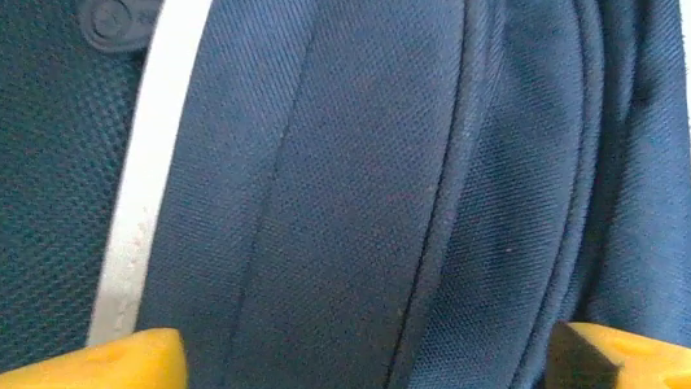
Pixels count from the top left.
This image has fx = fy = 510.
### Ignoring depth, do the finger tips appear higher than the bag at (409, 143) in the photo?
no

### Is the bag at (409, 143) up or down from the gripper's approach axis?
up

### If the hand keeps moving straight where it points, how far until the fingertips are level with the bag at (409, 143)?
22 millimetres

